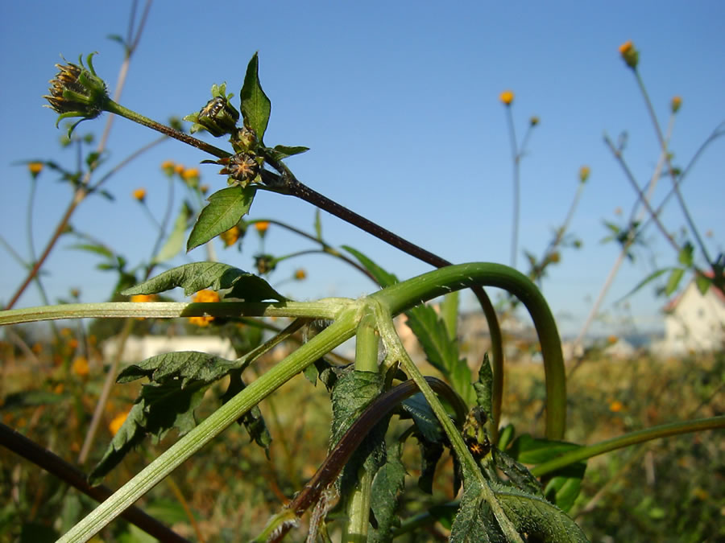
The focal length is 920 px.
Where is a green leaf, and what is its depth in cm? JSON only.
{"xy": [209, 280], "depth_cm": 18.7}
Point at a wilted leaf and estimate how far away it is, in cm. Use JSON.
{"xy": [221, 213], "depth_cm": 17.7}
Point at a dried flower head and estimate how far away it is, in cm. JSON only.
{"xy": [77, 92], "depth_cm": 18.7}
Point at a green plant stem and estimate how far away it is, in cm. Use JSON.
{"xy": [515, 288], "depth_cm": 20.2}
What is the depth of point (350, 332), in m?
0.179
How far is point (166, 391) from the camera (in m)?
0.199
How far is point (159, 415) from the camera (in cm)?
20.0
